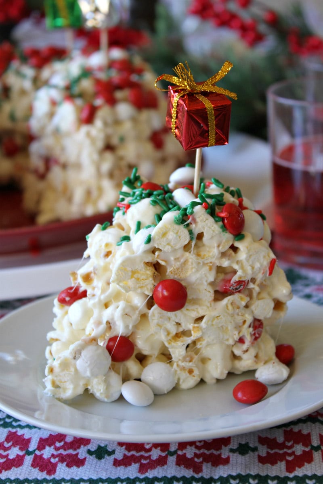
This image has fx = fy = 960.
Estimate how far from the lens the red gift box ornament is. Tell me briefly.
The camera is 0.365 m from the red gift box ornament.

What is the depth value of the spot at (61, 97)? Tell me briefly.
The depth is 0.571 m.

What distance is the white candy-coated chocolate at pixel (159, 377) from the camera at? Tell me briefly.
Maybe 0.376 m.

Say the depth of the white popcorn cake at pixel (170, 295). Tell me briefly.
Close to 0.366 m.

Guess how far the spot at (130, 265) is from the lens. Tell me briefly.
Roughly 0.367 m from the viewpoint.

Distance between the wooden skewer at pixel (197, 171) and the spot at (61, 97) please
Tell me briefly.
Just about 0.210 m.

